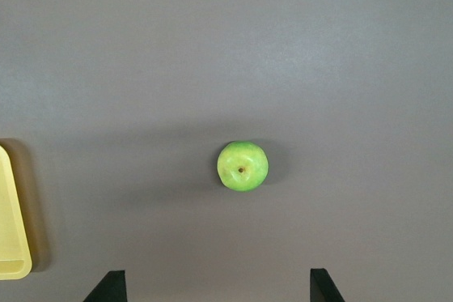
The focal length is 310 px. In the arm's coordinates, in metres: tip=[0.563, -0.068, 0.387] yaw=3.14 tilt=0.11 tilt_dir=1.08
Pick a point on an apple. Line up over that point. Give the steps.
Apple: at (243, 164)
Where the gripper would land: (240, 155)
Offset right in the picture ≈ 0.004 m
Offset up in the picture ≈ -0.014 m
Picture right, in the arm's axes = (cos(yaw), sin(yaw)) = (cos(3.14), sin(3.14)) = (-1.000, 0.002)
Picture up, in the arm's axes = (-sin(yaw), cos(yaw)) = (-0.002, -1.000)
Move = offset right × picture right + offset up × picture up = 0.004 × (-1.000, 0.002) + (-0.014) × (-0.002, -1.000) = (-0.004, 0.014) m
Target = tip + move = (0.563, -0.068) + (-0.004, 0.014) = (0.559, -0.054) m
Length of the move = √((-0.004)² + 0.014²) = 0.015 m
Lined up before the move (within 0.02 m)? 0.015 < 0.02, so yes
